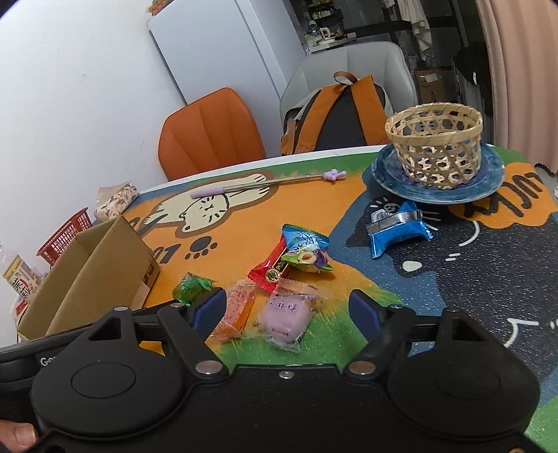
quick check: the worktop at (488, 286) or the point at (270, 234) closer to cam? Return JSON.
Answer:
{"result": "worktop at (488, 286)"}
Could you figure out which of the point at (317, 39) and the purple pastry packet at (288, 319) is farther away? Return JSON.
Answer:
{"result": "point at (317, 39)"}
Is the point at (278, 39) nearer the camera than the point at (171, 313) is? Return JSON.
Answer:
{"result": false}
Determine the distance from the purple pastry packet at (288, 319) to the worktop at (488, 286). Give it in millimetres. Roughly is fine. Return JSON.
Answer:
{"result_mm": 165}
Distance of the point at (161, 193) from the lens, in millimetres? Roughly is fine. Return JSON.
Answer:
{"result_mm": 622}
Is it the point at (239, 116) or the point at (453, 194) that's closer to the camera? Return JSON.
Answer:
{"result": "point at (453, 194)"}
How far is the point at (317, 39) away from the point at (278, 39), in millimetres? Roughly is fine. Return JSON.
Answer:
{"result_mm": 987}
